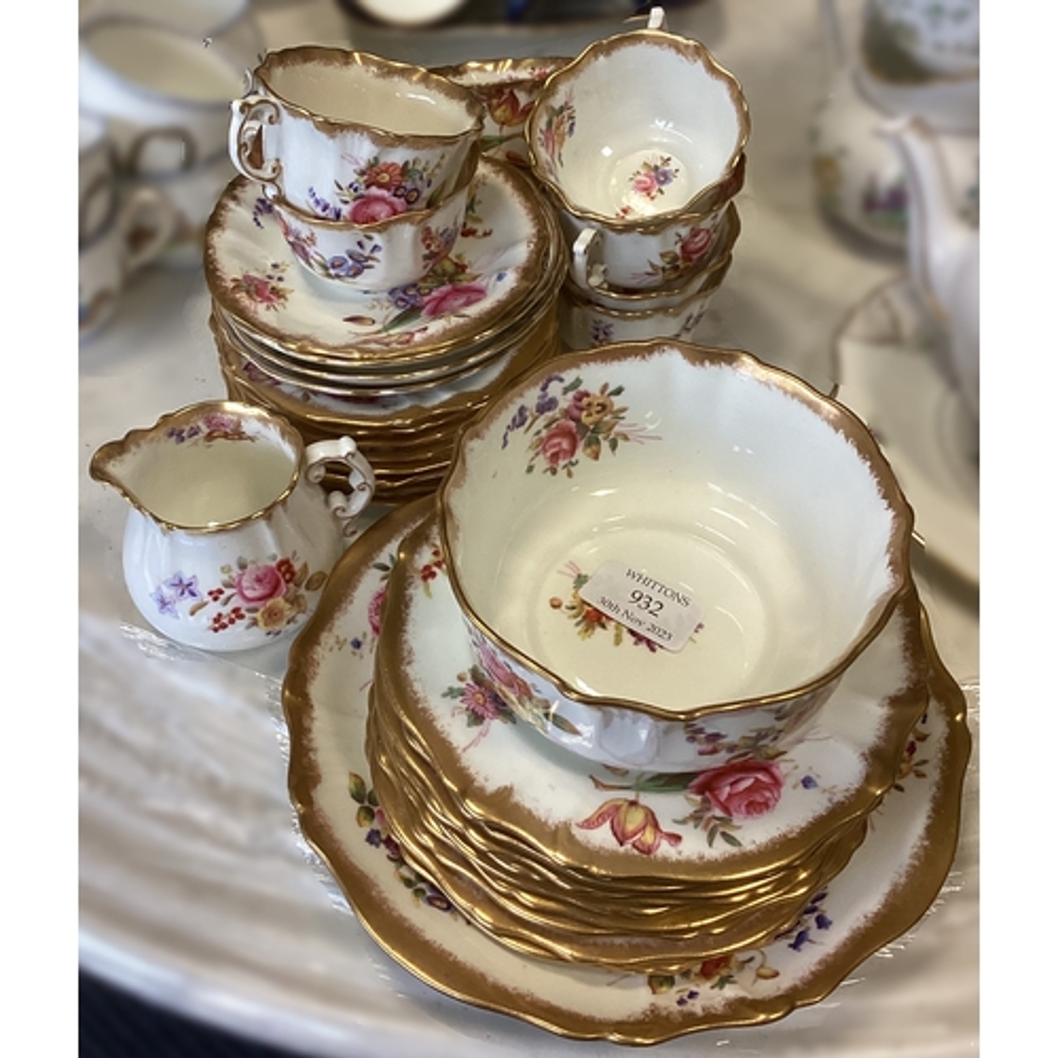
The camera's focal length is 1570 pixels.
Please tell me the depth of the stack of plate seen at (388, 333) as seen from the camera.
51.1 cm.
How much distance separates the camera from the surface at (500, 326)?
50.7 cm.
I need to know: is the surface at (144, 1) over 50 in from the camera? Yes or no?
No.
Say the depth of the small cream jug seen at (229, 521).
51.2 cm.
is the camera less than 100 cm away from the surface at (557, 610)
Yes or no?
Yes.
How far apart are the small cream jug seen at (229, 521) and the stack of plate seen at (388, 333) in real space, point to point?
8.0 cm.
